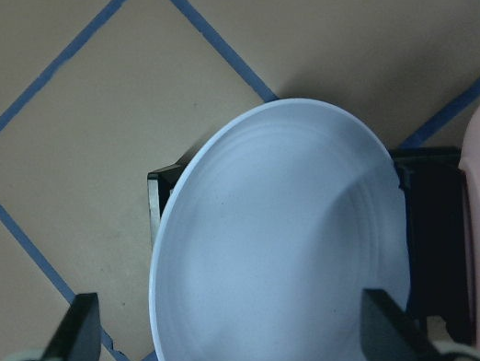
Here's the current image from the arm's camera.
Does the blue plate at <283, 238> appear on the left or right relative to the tool tip? Return JSON.
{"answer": "right"}
Advance the TCP 5 cm along its approach direction: would it remain short of the blue plate at <283, 238>? Return JSON.
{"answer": true}
